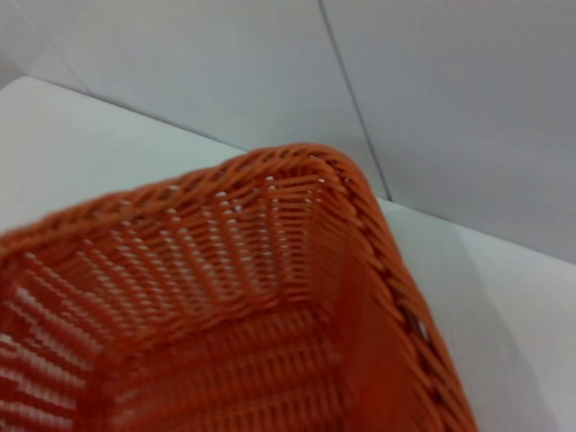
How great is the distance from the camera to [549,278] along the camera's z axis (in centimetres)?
31.4

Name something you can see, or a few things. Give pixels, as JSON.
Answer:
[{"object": "basket", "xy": [225, 296]}]

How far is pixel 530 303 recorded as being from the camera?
30.8cm

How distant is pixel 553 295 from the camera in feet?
1.006

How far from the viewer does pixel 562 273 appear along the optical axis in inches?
12.34

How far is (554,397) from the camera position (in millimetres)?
274

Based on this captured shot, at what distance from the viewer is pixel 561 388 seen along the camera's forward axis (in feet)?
0.903
